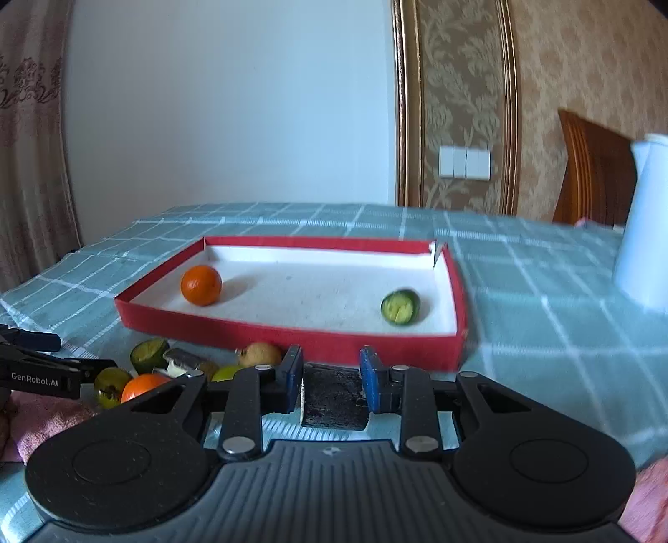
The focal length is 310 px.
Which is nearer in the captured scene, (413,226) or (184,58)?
(413,226)

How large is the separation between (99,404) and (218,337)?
11.4cm

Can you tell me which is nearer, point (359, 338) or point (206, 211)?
point (359, 338)

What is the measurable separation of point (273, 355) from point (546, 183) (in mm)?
1138

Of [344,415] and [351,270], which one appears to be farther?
[351,270]

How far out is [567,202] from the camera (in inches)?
32.94

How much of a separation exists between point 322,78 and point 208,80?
362mm

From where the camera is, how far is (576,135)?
742mm

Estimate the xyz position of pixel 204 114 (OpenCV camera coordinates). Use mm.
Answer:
(-404, -521, 836)

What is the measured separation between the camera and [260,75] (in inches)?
31.12

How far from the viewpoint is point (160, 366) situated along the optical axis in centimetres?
18.4

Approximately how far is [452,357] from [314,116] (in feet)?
2.81

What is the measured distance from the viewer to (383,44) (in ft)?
2.46

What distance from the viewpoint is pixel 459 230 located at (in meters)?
0.51

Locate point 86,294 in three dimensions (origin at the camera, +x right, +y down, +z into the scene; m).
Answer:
(-0.339, 0.022, 0.333)

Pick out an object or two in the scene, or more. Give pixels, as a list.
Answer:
- white jug (644,234)

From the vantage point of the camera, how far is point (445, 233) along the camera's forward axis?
1.651 feet

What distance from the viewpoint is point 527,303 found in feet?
0.95
